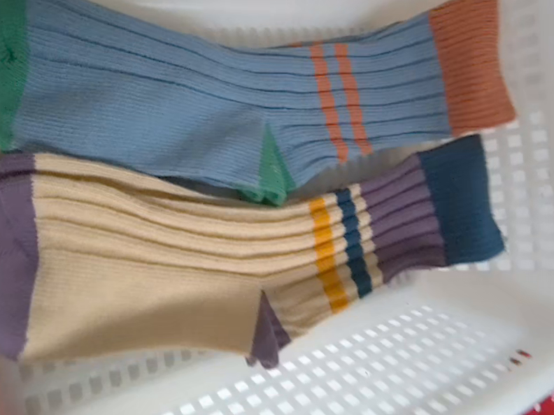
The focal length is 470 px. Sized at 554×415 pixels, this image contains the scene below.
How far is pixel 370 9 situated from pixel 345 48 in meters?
0.04

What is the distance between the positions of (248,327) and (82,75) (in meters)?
0.14

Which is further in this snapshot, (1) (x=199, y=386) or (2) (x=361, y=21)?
(2) (x=361, y=21)

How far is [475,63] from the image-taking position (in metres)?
0.28

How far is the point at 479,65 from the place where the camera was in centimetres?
27.9

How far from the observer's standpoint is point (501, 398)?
0.23 metres

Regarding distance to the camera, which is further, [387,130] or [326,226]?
[387,130]

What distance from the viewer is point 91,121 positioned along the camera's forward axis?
0.691ft

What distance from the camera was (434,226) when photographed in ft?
1.00

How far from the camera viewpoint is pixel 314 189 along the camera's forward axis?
293 mm

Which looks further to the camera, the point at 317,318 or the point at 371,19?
the point at 371,19

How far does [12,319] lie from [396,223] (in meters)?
0.22

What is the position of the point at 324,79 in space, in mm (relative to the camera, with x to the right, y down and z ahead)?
(28, -71, 286)

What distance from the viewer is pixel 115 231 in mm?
215

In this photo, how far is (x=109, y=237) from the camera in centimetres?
21.4

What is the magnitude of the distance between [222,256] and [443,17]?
189 mm

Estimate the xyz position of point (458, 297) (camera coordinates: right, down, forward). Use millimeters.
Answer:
(125, 59, 325)
